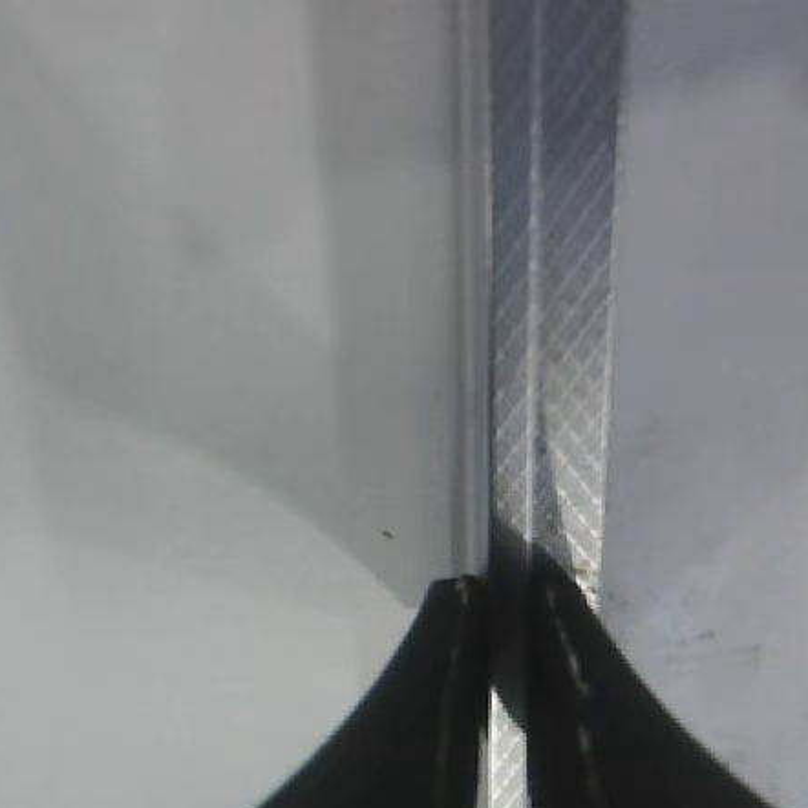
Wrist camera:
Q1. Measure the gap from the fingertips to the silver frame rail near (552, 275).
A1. 5.3cm.

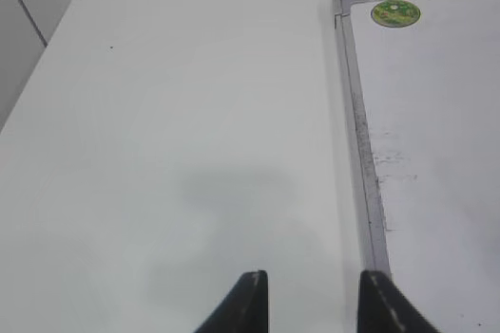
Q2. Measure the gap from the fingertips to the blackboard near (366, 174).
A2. 29.3cm.

